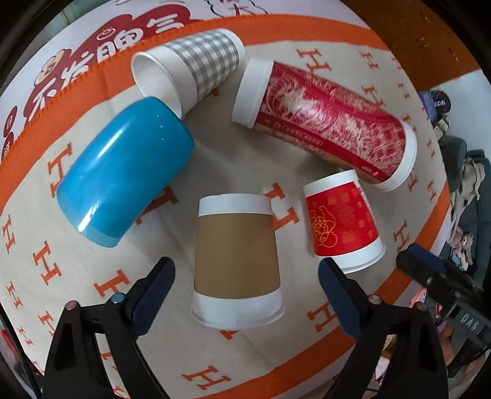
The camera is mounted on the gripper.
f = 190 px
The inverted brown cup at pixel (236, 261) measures 5.8 centimetres across.
